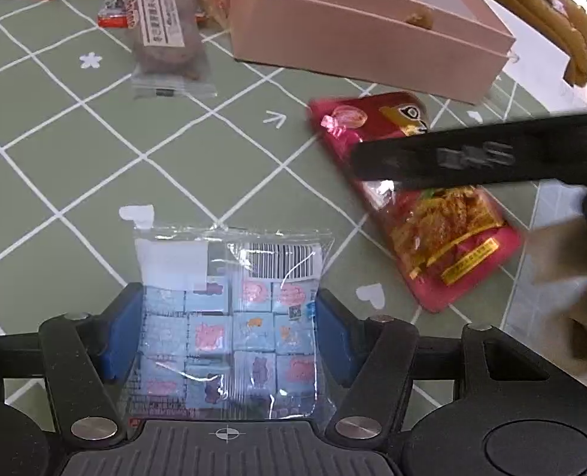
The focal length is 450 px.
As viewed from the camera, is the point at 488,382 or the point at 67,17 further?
the point at 67,17

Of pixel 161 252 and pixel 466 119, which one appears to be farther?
pixel 466 119

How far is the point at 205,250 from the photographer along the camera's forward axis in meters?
0.15

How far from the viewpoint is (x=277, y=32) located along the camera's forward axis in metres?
0.24

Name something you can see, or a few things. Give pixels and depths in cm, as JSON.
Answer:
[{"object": "red snack pouch", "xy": [452, 238], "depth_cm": 21.2}, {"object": "brown bar", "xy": [163, 29], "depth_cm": 22.8}, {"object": "pink box", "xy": [344, 34], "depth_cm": 25.3}]

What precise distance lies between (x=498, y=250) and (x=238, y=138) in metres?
0.15

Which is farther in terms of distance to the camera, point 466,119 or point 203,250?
point 466,119

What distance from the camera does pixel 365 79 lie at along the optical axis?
0.949 ft

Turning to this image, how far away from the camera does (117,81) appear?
0.22 m

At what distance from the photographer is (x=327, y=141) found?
239 millimetres

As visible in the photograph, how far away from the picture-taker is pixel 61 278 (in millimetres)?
156

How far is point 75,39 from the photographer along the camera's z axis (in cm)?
22.3

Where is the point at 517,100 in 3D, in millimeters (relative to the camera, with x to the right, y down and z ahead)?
(217, -122, 372)

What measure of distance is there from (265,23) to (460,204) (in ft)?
0.49

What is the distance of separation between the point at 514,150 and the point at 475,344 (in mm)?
72

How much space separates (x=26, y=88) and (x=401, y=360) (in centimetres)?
21.8

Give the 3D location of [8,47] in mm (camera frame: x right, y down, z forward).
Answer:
(-162, -108, 202)

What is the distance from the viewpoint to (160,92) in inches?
8.75
